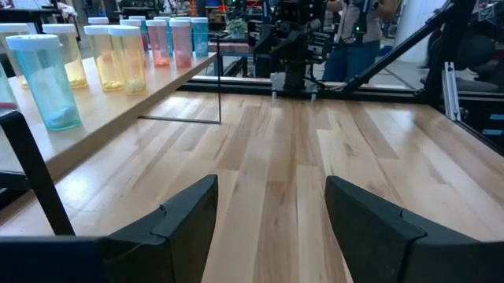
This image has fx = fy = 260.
Let me know the depth of the white cap seen at [50, 27].
Answer: 0.242 metres
If I'm the end effector, what's the offset to the pale bluish bottle seen at [35, 48] from my fingertips?
Answer: Left: 0.146 metres, up: 0.058 metres and forward: 0.071 metres
how much left or right till im lined up with the white cap seen at [50, 27]
Answer: Left: 0.206 metres
Where does the white cap seen at [50, 27] lie vertically with respect to the gripper's line of approach, according to the wrist camera?
Answer: Up: 0.077 metres
